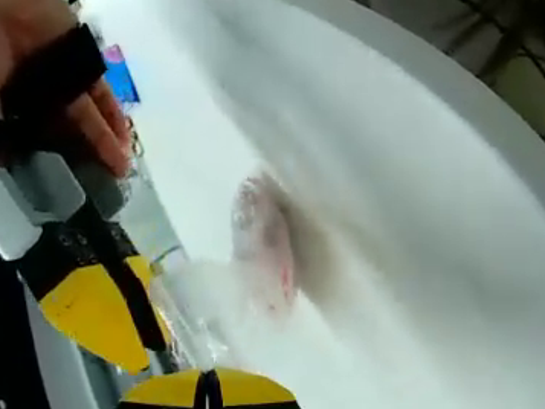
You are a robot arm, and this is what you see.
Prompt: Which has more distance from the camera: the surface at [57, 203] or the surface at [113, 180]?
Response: the surface at [113, 180]

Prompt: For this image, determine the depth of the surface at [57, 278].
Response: 0.4 ft

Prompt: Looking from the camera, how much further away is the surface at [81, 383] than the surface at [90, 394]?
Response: 1.9 ft

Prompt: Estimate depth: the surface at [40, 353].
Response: 8.1 ft

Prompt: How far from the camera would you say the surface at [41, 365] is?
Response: 7.8 ft

